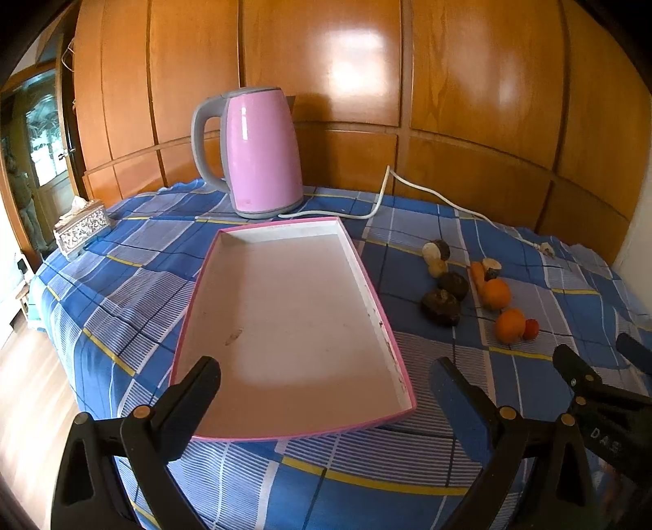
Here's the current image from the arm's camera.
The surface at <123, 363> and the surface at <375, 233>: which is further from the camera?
the surface at <375, 233>
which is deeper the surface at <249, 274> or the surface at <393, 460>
the surface at <249, 274>
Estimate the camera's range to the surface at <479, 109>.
352 millimeters
